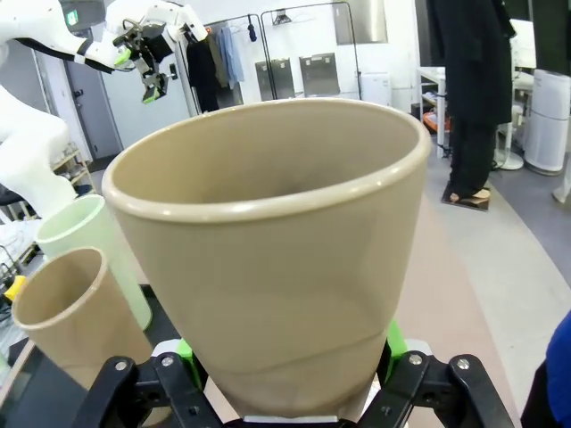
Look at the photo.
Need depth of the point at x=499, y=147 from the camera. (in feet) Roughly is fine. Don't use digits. eight feet
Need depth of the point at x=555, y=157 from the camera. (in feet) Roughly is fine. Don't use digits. six feet
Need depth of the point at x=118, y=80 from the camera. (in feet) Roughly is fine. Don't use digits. eleven feet
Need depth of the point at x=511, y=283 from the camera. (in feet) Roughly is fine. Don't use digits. four feet
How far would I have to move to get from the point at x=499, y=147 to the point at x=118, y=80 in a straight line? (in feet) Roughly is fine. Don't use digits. fourteen feet
